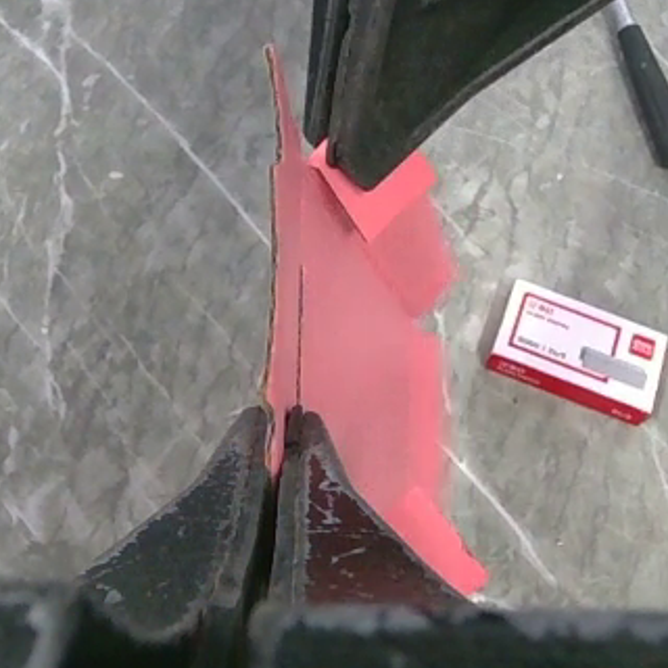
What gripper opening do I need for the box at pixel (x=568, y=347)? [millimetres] I'd say 40 millimetres.
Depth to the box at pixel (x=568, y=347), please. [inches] I'd estimate 14.5 inches.
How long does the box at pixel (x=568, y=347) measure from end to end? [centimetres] I make the box at pixel (x=568, y=347) about 6.8 centimetres.
